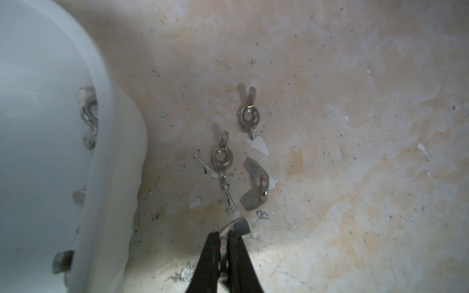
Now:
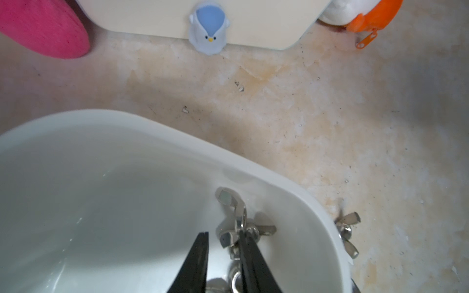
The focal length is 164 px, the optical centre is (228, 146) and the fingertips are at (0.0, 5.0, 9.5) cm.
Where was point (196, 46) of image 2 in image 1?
out of view
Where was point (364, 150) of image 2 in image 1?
[277, 20]
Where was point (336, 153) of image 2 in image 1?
[236, 30]
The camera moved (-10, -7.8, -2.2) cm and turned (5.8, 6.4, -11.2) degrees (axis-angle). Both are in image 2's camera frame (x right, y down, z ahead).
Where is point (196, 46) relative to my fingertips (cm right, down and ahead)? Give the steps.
Same point in image 1: out of view, so can't triangulate
Depth by eye ≈ 12.5 cm
Right of the camera ≈ -2.5 cm
Down from the camera ≈ -7.2 cm
Offset = (right, down, depth) − fingertips = (-2.5, -7.2, 12.5) − (0.0, 5.0, 9.5) = (-2.5, -12.2, 3.0) cm
If I closed now, would that point be between the fingertips? no
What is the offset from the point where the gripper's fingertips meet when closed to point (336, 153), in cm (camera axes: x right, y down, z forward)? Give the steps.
Same point in image 1: (236, 30)
Lens distortion: small
With the camera's turn undone = (236, 30) rotated by (-5.8, -6.4, 11.2) degrees = (237, 56)
Disparity in x = 237 − 336 = -99 px
Pixels from centre = 237 − 228 = 9 px
Depth = (focal length × move right − pixels from centre × move ahead) ÷ disparity = (164 × (-10) − 9 × (-2.2)) ÷ (-99) = (-1640 − (-19.8)) ÷ (-99) = -1620.2 ÷ (-99) = 16.4 cm
Right of the camera = (x − centre x) × depth ÷ focal length = (336 − 228) × 16.4 ÷ 164 = 10.8 cm
Down from the camera = (y − centre y) × depth ÷ focal length = (153 − 146) × 16.4 ÷ 164 = 0.7 cm
Offset = (right, down, depth) − fingertips = (10.8, 0.7, 16.4) − (0.0, 5.0, 9.5) = (10.8, -4.3, 6.9) cm
If I closed now, would that point be between the fingertips? no
